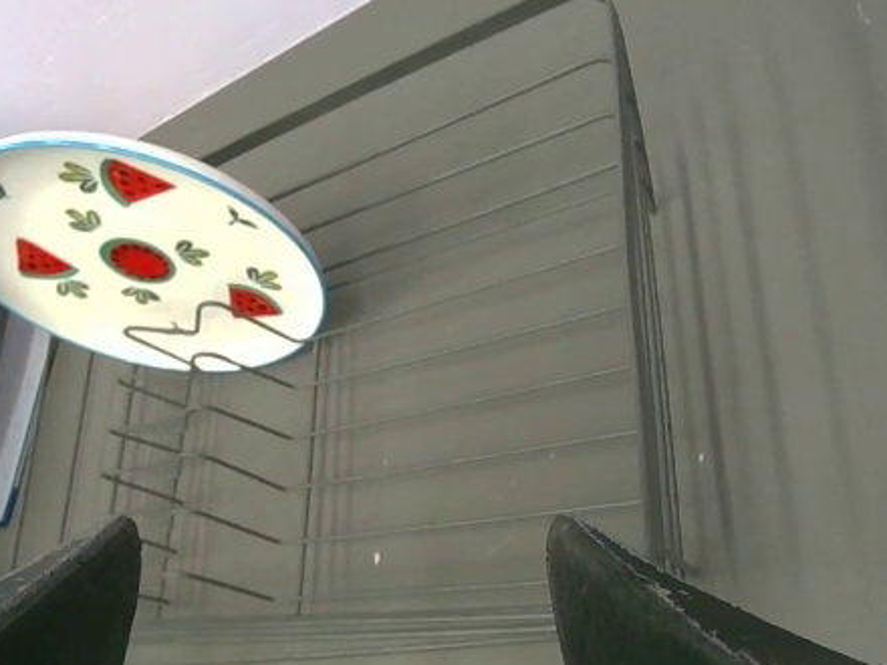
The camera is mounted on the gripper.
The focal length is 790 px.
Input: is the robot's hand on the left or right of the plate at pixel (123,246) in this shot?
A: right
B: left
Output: A
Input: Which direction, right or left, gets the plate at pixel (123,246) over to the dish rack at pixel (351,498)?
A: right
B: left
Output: A
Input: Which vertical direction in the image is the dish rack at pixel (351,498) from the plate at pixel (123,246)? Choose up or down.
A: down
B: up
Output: A
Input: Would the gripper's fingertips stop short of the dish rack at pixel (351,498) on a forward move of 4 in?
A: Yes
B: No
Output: A
